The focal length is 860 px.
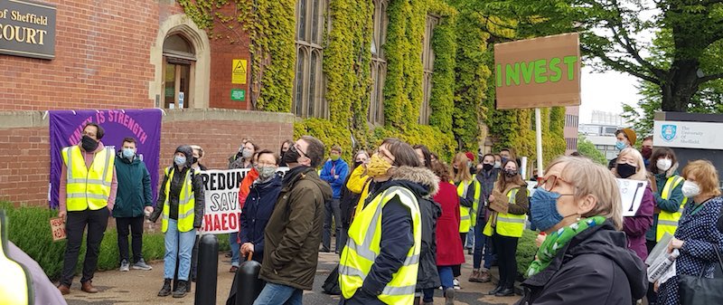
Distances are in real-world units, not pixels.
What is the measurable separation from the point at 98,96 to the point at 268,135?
11.3ft

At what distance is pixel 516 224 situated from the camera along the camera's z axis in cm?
1065

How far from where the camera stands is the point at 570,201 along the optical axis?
351 cm

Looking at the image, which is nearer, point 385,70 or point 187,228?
point 187,228

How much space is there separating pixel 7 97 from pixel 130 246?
13.8ft

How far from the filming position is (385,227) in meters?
5.28

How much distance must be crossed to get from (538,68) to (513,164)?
1409 mm

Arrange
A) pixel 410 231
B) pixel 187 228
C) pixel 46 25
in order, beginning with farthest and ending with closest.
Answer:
pixel 46 25 → pixel 187 228 → pixel 410 231

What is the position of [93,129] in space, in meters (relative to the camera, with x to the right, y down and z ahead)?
(-3.03, -0.26, 9.76)

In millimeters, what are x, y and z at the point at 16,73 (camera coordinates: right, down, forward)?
(-5796, -1322, 14500)

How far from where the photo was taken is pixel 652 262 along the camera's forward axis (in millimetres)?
6754

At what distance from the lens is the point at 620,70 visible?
24.1 meters

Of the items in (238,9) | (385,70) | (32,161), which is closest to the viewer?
(32,161)

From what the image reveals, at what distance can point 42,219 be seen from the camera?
414 inches

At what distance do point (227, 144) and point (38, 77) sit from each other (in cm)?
350

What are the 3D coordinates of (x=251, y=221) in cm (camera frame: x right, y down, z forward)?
(-94, 59, 738)

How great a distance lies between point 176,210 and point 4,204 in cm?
248

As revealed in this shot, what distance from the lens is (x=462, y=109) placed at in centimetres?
3170

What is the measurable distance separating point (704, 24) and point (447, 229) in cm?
1411

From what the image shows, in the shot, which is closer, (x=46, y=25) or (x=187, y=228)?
(x=187, y=228)

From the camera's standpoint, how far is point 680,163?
51.0 ft

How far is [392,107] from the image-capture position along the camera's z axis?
1062 inches

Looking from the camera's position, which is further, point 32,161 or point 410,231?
point 32,161
